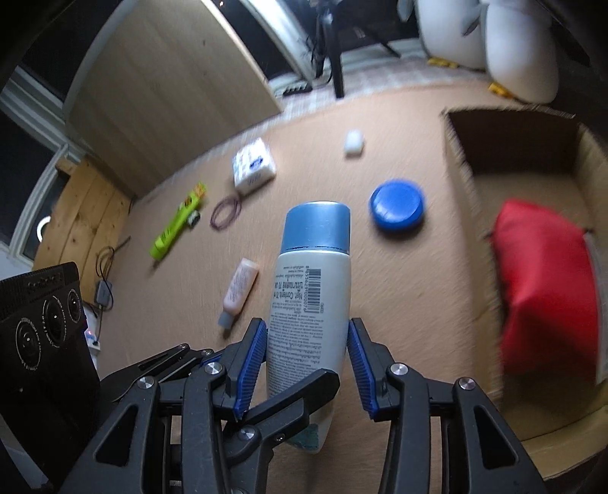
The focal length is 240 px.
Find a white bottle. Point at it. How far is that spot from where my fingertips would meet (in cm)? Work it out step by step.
Where the fingertips would meet: pixel (307, 328), depth ≈ 12.9 cm
White bottle: pixel (311, 294), depth ≈ 11.3 cm
Forward = object depth − fingertip depth = 11.3 − 12.9 = -1.6 cm
Right of the fingertips ≈ 0.2 cm
Down from the fingertips ≈ -2.2 cm
Total distance = √(forward² + right² + down²) = √((-1.6)² + 0.2² + (-2.2)²) = 2.7 cm
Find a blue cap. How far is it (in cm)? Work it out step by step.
Position in the image: (319, 225)
Edges: (284, 227), (350, 227)
Apparent size = 350 − 284 = 66 px
Physical size ≈ 3.7 cm
Depth = focal length × physical size / apparent size = 240 × 3.7 / 66 = 13.5 cm
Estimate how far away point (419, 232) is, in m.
0.18
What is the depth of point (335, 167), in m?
0.25
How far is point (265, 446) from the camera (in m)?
0.06
